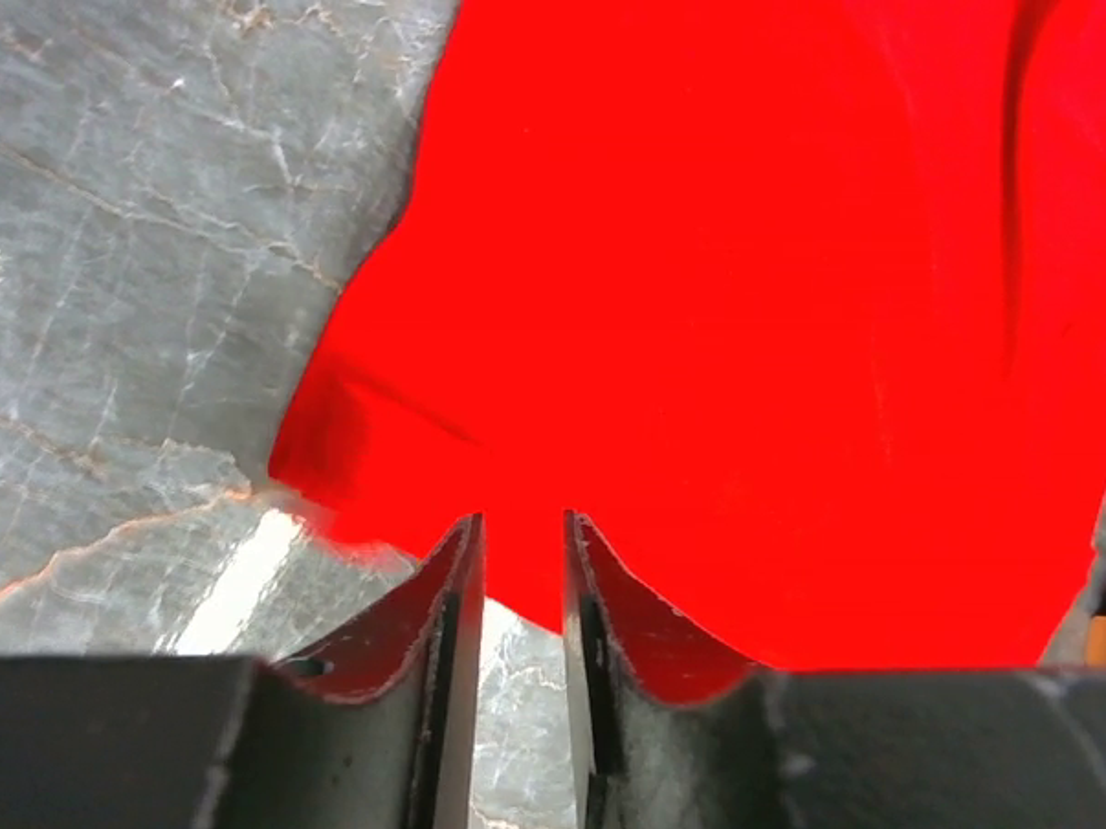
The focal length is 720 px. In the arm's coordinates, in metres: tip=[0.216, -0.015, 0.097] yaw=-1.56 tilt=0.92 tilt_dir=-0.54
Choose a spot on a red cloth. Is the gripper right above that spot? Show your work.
Red cloth: pixel (736, 283)
Spot straight below the gripper: (362, 473)
Error right in the image: about 0.162 m
Error up in the image: about 0.064 m
Image right, in the arm's axes = (cos(yaw), sin(yaw)) = (cos(-1.56), sin(-1.56)) = (0.011, -1.000)
Image up, in the arm's axes = (-sin(yaw), cos(yaw)) = (1.000, 0.011)
Move = error right * image right + error up * image up = 0.162 * (0.011, -1.000) + 0.064 * (1.000, 0.011) = (0.066, -0.161) m
Target = tip + move = (0.216, -0.015) + (0.066, -0.161) = (0.282, -0.176) m
Length of the move = sqrt(0.066^2 + (-0.161)^2) = 0.174 m
Lined up (within 0.02 m)? 0.174 >= 0.02, so no
